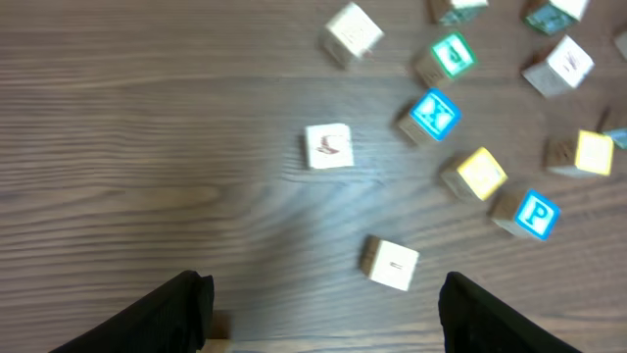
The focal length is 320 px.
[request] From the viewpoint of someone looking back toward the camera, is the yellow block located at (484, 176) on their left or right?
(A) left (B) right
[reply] A
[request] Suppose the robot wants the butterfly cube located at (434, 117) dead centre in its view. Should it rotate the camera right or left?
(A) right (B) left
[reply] A
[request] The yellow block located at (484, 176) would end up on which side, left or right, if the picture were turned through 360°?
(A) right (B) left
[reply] A
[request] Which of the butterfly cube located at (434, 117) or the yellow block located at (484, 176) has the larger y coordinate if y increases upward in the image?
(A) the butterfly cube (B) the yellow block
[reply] A
